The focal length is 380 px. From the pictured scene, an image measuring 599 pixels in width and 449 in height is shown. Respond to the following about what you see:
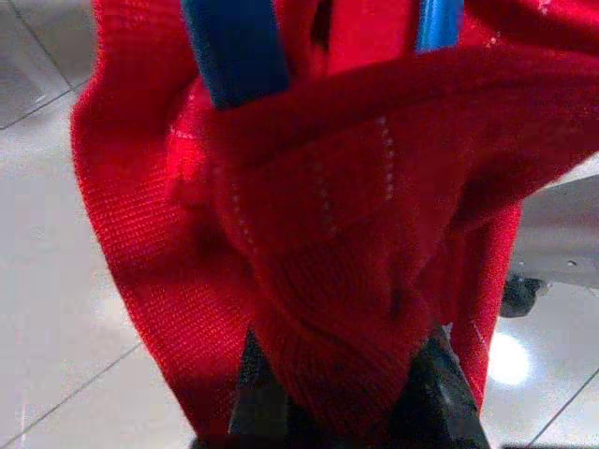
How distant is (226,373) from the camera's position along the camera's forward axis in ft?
0.31

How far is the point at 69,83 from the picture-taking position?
31.76 inches

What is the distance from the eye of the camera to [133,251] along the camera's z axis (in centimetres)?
8.6

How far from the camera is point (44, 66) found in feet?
2.67

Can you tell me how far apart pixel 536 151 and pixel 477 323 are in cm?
5.1

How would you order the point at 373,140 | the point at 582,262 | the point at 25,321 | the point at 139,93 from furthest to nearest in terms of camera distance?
the point at 25,321
the point at 582,262
the point at 139,93
the point at 373,140

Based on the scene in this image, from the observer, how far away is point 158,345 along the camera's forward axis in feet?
0.29

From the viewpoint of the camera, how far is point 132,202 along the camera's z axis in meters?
0.09

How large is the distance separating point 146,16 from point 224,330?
70 mm

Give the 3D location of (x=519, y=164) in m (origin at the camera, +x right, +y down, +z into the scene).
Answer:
(0.041, -0.012, 0.070)

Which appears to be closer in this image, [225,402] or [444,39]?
[444,39]

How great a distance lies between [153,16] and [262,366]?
0.07 m

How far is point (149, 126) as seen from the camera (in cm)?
8.3

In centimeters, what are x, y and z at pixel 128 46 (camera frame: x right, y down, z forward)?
(-3.2, -3.4, 6.9)

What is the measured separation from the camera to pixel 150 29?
0.221 ft

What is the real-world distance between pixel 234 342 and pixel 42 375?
72.9 cm

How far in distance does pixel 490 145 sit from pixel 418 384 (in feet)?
0.14

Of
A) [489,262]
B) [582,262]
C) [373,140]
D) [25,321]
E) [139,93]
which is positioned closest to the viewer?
[373,140]

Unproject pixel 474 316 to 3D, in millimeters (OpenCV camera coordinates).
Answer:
(45, 23, 99)

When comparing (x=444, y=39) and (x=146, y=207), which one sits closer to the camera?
(x=444, y=39)

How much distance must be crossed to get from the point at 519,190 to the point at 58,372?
77.7 cm

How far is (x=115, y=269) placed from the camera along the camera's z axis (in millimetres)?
86

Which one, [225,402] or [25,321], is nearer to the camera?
[225,402]
